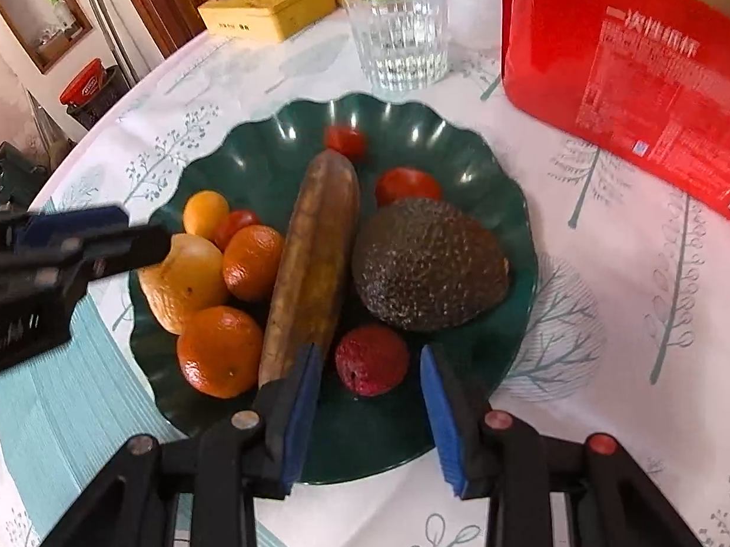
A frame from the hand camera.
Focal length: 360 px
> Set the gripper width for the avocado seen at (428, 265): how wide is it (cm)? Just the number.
6.2
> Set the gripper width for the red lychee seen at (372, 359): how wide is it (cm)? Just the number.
3.3
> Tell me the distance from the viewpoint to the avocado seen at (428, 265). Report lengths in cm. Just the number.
13.9
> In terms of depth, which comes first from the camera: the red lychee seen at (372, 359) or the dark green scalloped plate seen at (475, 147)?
red lychee
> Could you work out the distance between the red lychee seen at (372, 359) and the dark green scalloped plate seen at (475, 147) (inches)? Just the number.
5.3
